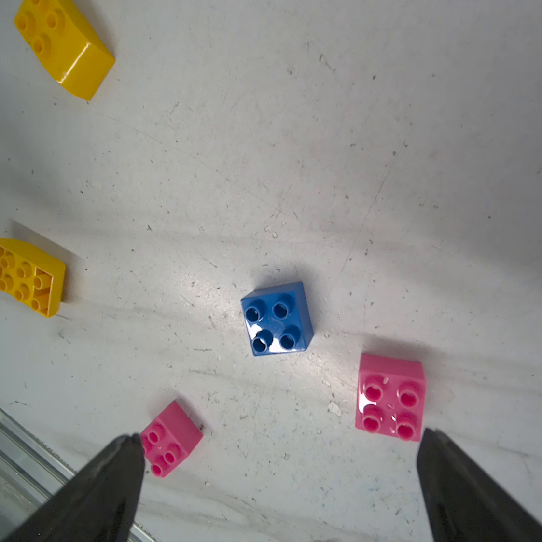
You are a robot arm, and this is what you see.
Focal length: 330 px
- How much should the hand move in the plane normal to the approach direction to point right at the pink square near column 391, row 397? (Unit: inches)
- The gripper should go 2.2 in to the right and 1.6 in down.
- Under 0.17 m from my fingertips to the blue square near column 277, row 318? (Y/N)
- Y
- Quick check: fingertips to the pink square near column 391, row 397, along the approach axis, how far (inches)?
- I'd say 2.2 in.
